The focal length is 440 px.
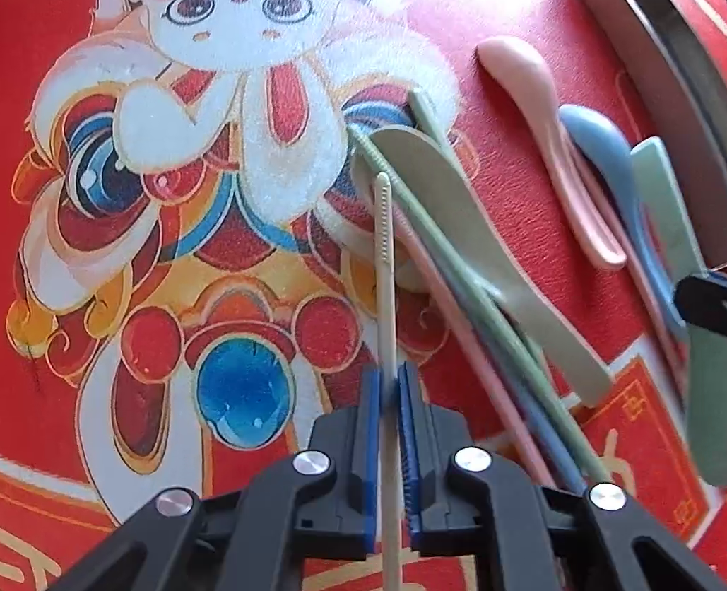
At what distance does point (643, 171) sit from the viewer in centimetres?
14.1

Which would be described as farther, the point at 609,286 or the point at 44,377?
the point at 609,286

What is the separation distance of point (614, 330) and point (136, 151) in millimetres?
232

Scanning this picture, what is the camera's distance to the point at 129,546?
5.6cm

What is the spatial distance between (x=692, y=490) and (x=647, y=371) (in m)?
0.08

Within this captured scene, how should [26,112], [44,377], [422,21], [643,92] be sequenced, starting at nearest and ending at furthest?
[44,377] → [26,112] → [422,21] → [643,92]

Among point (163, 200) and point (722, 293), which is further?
point (163, 200)

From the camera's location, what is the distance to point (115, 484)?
12.9 cm

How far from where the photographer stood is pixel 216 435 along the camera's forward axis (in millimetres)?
142

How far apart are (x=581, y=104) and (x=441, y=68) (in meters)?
0.09

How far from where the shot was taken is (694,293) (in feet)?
0.42

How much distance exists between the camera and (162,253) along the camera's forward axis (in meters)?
0.15

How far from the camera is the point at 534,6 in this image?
0.24 meters

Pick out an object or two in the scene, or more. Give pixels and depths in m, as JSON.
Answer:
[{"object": "cream chopstick", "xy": [385, 256], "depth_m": 0.140}]

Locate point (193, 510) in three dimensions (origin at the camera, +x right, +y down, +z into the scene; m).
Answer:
(-0.030, 0.038, 0.067)

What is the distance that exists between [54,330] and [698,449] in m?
0.26

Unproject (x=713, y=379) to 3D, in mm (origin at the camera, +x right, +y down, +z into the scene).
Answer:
(137, 36, 129)

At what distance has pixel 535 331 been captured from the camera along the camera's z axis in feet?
0.52
